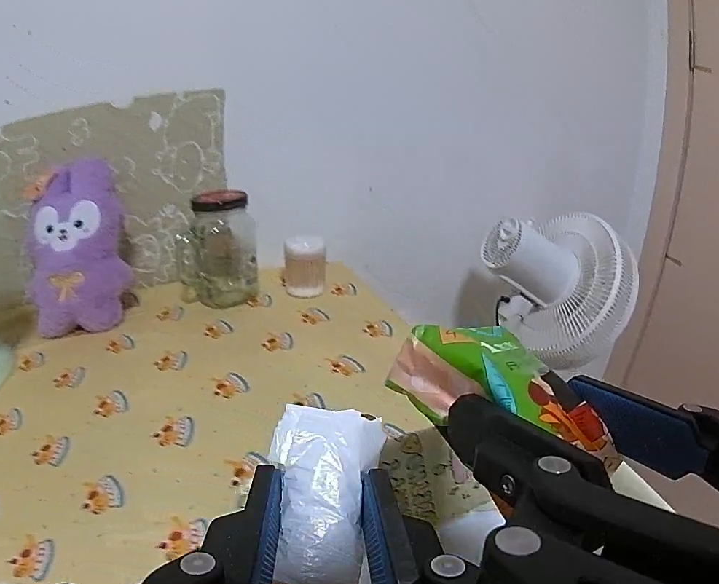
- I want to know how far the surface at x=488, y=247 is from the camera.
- The surface at x=488, y=247 appears at a camera distance of 0.728 m.
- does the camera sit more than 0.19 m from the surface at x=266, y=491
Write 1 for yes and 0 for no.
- 0
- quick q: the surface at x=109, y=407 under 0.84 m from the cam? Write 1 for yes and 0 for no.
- 1
